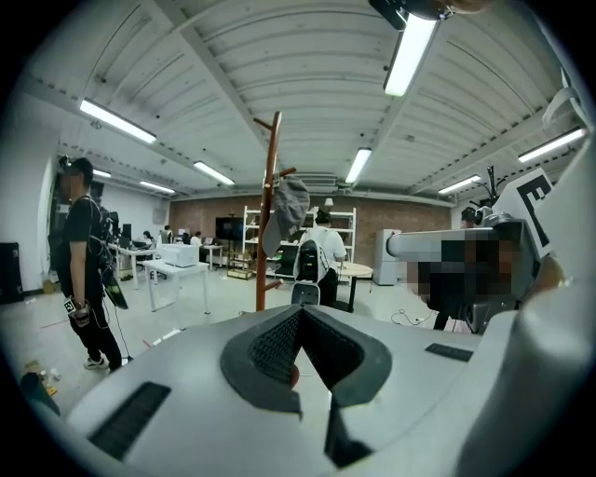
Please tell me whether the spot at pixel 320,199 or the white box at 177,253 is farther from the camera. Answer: The spot at pixel 320,199 sits farther back.
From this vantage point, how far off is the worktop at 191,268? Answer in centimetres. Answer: 145.5 cm.
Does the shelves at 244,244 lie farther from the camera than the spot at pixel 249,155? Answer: Yes.
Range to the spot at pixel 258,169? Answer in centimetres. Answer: Its depth is about 315.9 cm.
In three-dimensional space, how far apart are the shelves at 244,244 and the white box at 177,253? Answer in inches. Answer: 90.7 in or so.
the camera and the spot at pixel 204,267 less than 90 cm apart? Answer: No.
